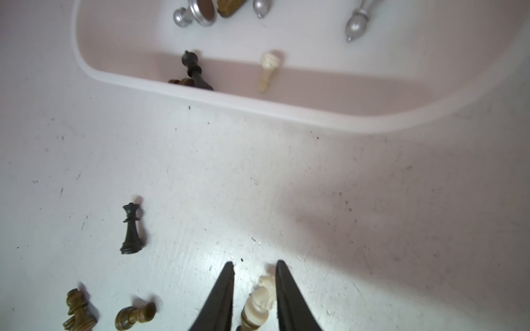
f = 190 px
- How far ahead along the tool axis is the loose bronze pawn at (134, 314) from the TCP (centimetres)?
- 2.6 centimetres
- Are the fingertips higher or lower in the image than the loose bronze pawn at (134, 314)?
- Higher
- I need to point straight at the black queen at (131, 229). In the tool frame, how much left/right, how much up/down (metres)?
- Left 0.120 metres; down 0.042 metres
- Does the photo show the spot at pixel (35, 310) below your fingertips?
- Yes
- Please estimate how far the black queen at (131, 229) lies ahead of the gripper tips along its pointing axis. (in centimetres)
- 6.9 centimetres
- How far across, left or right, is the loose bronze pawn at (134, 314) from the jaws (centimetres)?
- Left 10.5 centimetres
